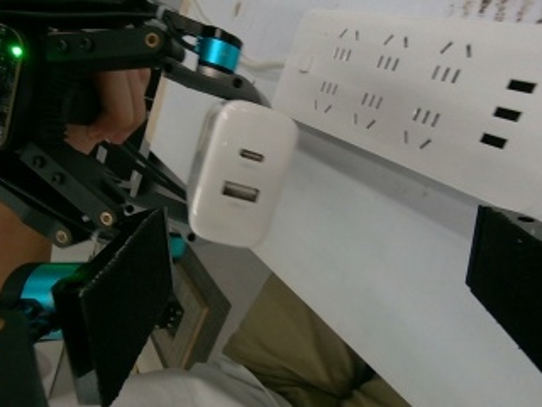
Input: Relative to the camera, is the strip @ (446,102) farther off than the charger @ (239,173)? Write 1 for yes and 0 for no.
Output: 1
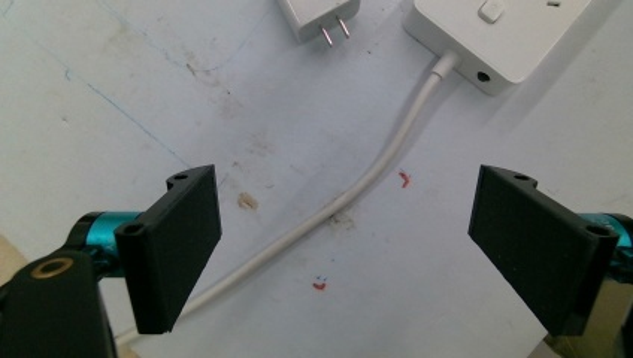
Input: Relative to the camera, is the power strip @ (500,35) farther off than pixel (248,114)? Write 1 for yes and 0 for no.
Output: 0
